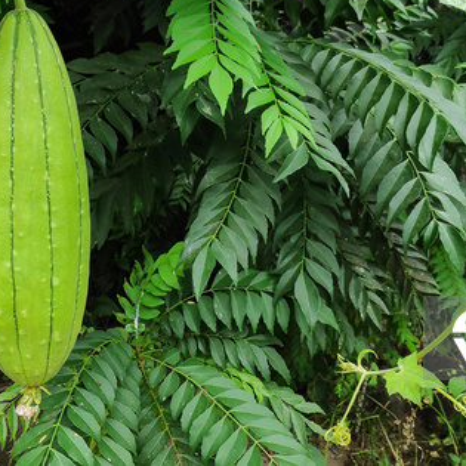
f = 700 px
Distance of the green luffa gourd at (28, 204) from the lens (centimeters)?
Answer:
The green luffa gourd at (28, 204) sits about 51.3 centimeters away.
